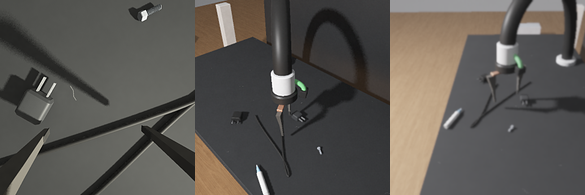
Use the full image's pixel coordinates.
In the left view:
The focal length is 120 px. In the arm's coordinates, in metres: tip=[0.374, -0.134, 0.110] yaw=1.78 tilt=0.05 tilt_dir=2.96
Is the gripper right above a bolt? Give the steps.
Bolt: at (149, 12)
Going straight down, the gripper lands at: (92, 121)
Offset right in the image ≈ 0.063 m
Offset up in the image ≈ 0.125 m
Image right, in the arm's axes = (cos(yaw), sin(yaw)) = (cos(1.78), sin(1.78)) = (-0.208, 0.978)
Image up, in the arm's axes = (-sin(yaw), cos(yaw)) = (-0.978, -0.208)
Move = offset right * image right + offset up * image up = 0.063 * (-0.208, 0.978) + 0.125 * (-0.978, -0.208) = (-0.135, 0.036) m
New position = tip + move = (0.374, -0.134) + (-0.135, 0.036) = (0.239, -0.098) m
Distance to move = sqrt((-0.135)^2 + 0.036^2) = 0.140 m
Lined up (within 0.02 m)? 0.140 >= 0.02, so no
